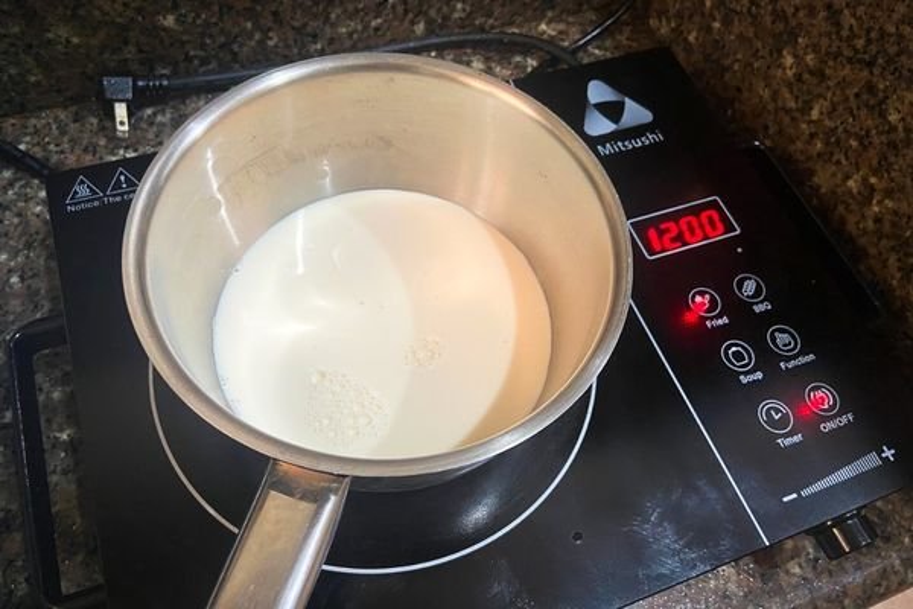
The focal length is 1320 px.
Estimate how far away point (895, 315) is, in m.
0.672
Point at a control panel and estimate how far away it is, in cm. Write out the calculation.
Location: (741, 300)
Edge pixels: (609, 63), (855, 506)
Size in pixels = sqrt((855 - 609)^2 + (506 - 63)^2) = 507 px
Physical size ≈ 25.3 cm
Depth = focal length * physical size / size in pixels = 1320 * 25.3 / 507 = 65.9 cm
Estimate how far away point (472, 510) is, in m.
0.609
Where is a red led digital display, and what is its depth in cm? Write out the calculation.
Location: (683, 227)
Edge pixels: (635, 238), (731, 216)
Size in pixels = sqrt((731 - 635)^2 + (238 - 216)^2) = 98 px
Physical size ≈ 5.1 cm
Depth = focal length * physical size / size in pixels = 1320 * 5.1 / 98 = 68.7 cm
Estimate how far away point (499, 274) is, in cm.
69.2
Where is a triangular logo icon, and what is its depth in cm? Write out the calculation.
Location: (610, 110)
Edge pixels: (586, 104), (652, 121)
Size in pixels = sqrt((652 - 586)^2 + (121 - 104)^2) = 68 px
Physical size ≈ 3.7 cm
Depth = focal length * physical size / size in pixels = 1320 * 3.7 / 68 = 71.8 cm
